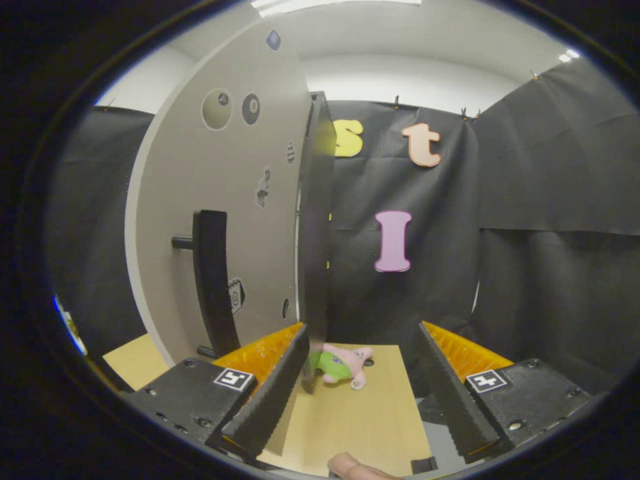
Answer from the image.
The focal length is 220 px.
the depth at pixel <381, 144> (millimetres)? A rough figure will do.
Its depth is about 848 millimetres.

the depth at pixel <371, 243> (millimetres)? A rough figure will do.
Its depth is about 879 millimetres.

the depth at pixel <383, 157> (millimetres)? A rough figure will do.
Its depth is about 848 millimetres.

the depth at pixel <525, 321> (millimetres)? A rough figure will do.
Its depth is about 471 millimetres.

the depth at pixel <467, 148> (millimetres)? A rough figure will do.
Its depth is about 761 millimetres.

